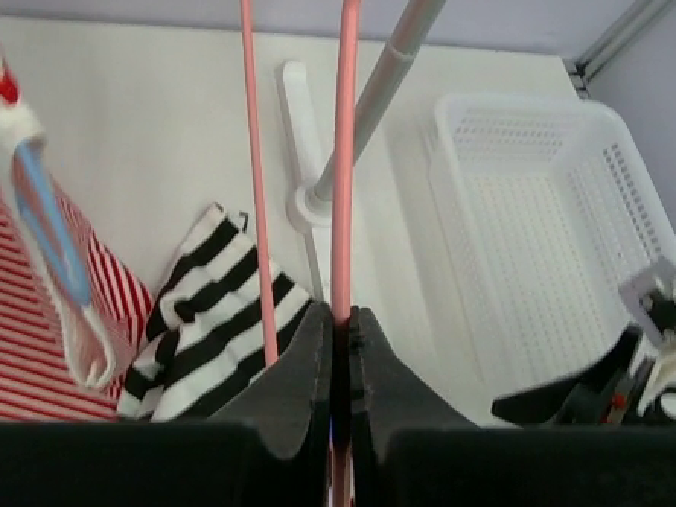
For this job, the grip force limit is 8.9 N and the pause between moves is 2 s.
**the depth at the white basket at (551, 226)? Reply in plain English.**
Depth: 73.7 centimeters.

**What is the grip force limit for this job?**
The grip force limit is 8.9 N.

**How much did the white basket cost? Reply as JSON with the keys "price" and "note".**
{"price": null, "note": "The price can't be told from the photo."}

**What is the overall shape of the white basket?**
Rectangular with rounded corners

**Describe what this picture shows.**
A black gripper is at a pink rod above a white surface with striped fabrics, a grey post on a white base, and a white plastic container with perforated sides.

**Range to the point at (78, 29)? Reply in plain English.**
Roughly 64.2 centimeters from the viewpoint.

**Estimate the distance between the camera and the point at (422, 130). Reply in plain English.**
74.0 centimeters.

